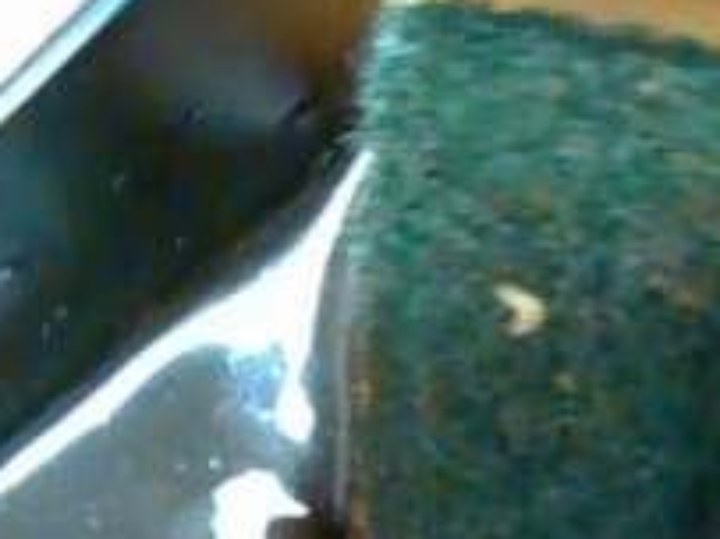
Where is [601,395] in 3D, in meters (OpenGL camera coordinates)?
(0.014, -0.007, -0.065)

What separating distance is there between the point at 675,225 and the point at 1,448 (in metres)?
0.071

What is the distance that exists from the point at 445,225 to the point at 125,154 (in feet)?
0.065

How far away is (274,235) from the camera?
100mm

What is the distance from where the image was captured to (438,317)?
6.5cm

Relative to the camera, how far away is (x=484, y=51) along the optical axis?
6.1cm

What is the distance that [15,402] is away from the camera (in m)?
0.104

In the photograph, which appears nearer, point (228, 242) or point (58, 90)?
point (58, 90)

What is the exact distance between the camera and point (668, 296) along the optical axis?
0.062 m

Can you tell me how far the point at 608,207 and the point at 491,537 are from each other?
21 millimetres

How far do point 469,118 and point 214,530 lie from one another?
0.193 ft

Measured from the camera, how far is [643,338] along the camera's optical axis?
0.207ft

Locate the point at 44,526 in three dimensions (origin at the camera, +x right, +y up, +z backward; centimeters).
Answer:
(-2.7, -2.3, -11.4)

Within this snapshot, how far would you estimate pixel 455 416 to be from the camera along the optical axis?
6.6 centimetres

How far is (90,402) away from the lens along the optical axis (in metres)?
0.109

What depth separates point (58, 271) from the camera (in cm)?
8.2

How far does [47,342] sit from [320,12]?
38 millimetres

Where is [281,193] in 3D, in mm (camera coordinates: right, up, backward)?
(-6, 6, -97)
